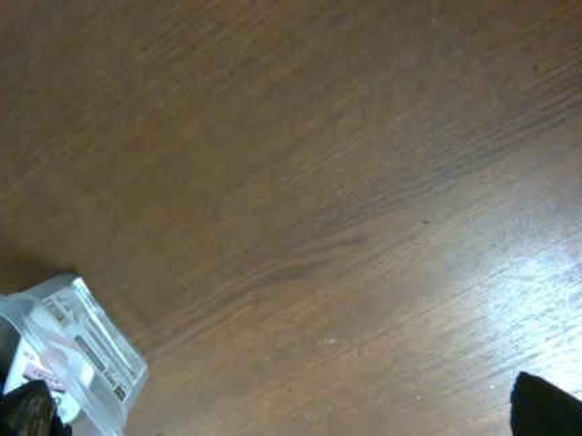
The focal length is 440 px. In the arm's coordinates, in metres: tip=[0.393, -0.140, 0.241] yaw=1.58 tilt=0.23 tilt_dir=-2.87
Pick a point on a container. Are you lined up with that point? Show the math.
Container: pixel (53, 315)
Spot straight below the gripper: (287, 222)
Error right in the image ~ -0.157 m
Error up in the image ~ -0.057 m
Image right, in the arm's axes = (cos(yaw), sin(yaw)) = (cos(1.58), sin(1.58)) = (-0.009, 1.000)
Image up, in the arm's axes = (-sin(yaw), cos(yaw)) = (-1.000, -0.009)
Move = error right * image right + error up * image up = -0.157 * (-0.009, 1.000) + (-0.057) * (-1.000, -0.009) = (0.058, -0.156) m
Goal = tip + move = (0.393, -0.140) + (0.058, -0.156) = (0.451, -0.296) m
Distance to move = sqrt(0.058**2 + (-0.156)**2) = 0.166 m
Lined up (within 0.02 m)? 0.166 >= 0.02, so no
